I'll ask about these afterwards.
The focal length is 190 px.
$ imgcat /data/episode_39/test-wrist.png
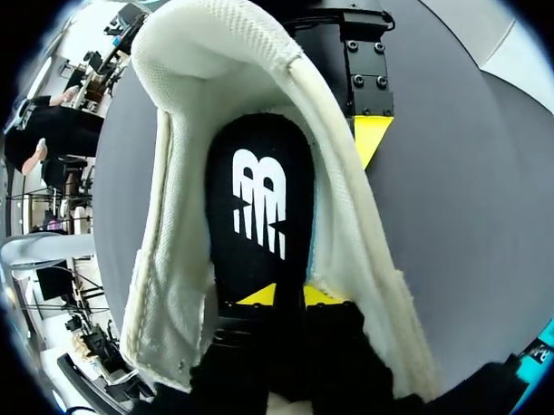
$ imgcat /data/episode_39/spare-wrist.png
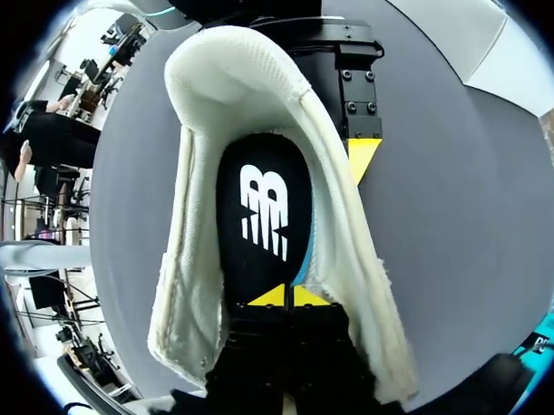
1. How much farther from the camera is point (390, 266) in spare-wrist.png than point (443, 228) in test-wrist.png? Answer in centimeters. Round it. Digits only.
3
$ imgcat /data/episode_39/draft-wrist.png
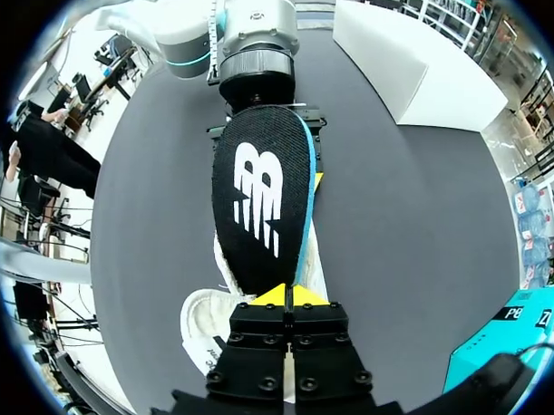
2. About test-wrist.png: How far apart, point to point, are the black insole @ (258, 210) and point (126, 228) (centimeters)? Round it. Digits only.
23
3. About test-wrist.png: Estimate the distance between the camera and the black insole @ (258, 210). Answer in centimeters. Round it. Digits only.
10
